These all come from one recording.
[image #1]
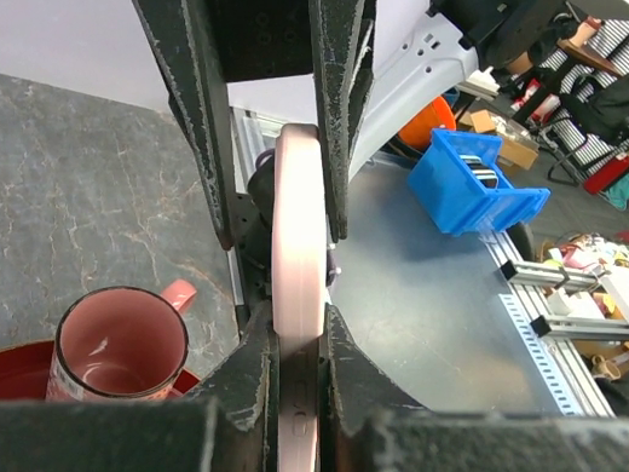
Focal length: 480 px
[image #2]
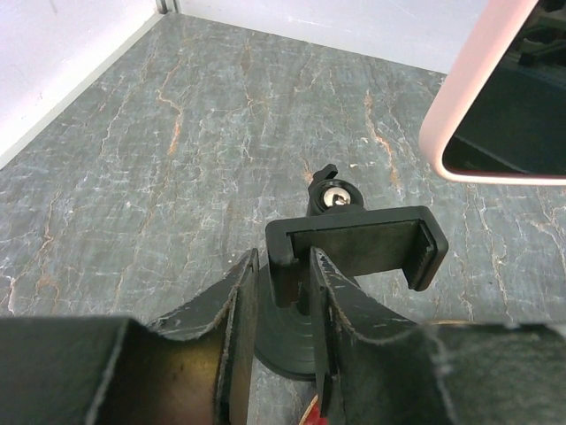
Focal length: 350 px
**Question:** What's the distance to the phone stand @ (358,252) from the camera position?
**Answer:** Around 153 millimeters.

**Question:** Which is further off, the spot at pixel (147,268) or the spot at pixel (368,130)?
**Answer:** That's the spot at pixel (368,130).

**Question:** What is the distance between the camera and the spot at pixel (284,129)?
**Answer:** The spot at pixel (284,129) sits about 444 millimeters away.

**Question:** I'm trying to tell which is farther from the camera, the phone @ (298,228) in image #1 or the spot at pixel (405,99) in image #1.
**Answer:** My answer is the spot at pixel (405,99) in image #1.

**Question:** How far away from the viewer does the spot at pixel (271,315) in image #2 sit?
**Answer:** The depth is 297 millimeters.

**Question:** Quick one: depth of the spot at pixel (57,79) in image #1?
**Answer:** Maybe 656 millimeters.

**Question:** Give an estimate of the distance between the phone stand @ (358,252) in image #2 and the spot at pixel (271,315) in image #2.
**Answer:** Straight line: 166 millimeters.

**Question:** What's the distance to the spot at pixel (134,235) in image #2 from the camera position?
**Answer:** It's 352 millimeters away.

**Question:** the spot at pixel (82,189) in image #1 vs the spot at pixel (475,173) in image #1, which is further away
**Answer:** the spot at pixel (475,173) in image #1

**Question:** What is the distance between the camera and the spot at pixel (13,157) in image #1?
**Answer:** Roughly 522 millimeters from the viewpoint.

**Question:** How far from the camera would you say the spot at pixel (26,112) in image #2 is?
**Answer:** Roughly 441 millimeters.

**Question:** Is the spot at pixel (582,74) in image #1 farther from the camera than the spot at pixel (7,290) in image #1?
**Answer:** Yes

